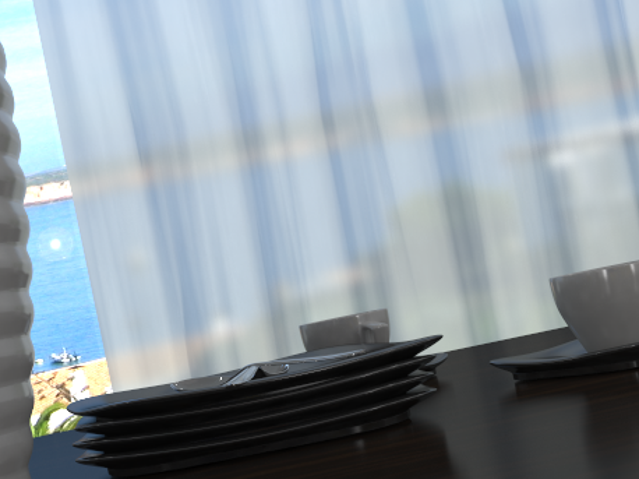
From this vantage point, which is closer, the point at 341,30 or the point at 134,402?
the point at 134,402

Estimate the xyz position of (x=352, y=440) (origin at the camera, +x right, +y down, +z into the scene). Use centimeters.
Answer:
(2, 11, 71)

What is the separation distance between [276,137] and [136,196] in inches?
17.9

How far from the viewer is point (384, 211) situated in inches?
146

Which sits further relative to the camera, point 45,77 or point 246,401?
point 45,77

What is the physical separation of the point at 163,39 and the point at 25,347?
3251 millimetres

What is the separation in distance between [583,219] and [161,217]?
127cm

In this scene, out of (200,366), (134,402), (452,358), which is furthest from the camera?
(200,366)

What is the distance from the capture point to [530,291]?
12.2ft

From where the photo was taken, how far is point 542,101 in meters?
3.84

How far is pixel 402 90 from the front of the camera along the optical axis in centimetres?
369

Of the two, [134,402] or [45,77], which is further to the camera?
[45,77]

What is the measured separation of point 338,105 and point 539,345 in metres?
2.50

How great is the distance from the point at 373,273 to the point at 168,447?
2.96 metres

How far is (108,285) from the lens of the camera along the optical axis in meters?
3.50

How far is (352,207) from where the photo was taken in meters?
3.65

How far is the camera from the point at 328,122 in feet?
11.9

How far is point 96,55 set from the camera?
3528 mm

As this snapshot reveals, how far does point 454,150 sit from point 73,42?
116 centimetres

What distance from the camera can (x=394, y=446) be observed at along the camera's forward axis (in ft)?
2.12

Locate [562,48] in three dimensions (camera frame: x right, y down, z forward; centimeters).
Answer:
(71, -56, 386)

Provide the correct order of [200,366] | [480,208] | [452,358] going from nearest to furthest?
1. [452,358]
2. [200,366]
3. [480,208]

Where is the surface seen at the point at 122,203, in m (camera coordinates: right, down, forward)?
(-0.56, -0.11, 3.51)
